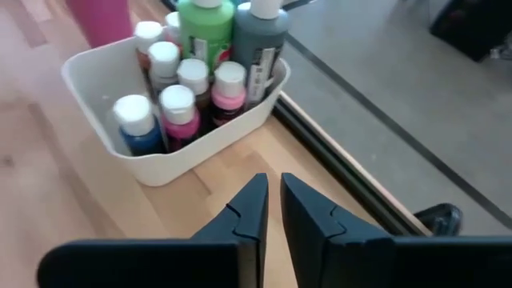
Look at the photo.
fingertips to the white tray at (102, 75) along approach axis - 19.1 cm.
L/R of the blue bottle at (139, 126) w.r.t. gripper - Left.
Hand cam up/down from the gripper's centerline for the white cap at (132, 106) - Up.
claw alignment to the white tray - 17.6 cm to the left and 2.4 cm up.
